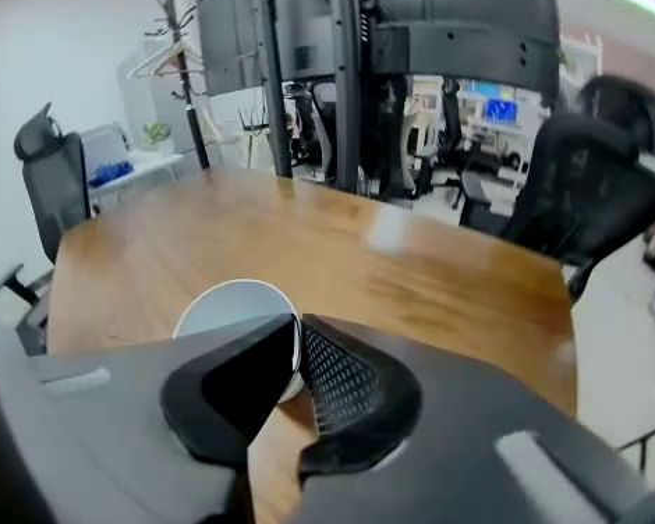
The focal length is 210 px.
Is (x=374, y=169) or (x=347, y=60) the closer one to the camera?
(x=347, y=60)

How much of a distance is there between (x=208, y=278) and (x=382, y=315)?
8.91 inches

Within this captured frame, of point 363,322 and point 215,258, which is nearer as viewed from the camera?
point 363,322

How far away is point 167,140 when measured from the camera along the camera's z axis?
2.434 ft

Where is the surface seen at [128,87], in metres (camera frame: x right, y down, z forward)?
(-1.413, -1.185, 0.766)

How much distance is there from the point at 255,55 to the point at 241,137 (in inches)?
56.47

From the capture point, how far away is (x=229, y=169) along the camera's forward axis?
608mm

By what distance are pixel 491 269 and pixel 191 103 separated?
3.809 ft

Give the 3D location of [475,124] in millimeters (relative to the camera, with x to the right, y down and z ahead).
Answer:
(1726, -1428, 1809)

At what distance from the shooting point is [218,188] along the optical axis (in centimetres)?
48.7

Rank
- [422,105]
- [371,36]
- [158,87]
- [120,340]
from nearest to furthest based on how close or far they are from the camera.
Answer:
[120,340] → [371,36] → [158,87] → [422,105]

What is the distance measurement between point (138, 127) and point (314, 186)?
5.366 ft

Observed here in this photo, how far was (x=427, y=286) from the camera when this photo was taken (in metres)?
0.260

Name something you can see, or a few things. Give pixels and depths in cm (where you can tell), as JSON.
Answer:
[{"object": "cup", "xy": [230, 312]}, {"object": "table", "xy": [317, 232], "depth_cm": 34.3}]

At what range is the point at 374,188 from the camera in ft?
2.029

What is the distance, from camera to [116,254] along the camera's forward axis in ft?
0.934

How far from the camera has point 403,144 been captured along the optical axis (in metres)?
0.842

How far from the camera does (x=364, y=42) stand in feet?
1.023
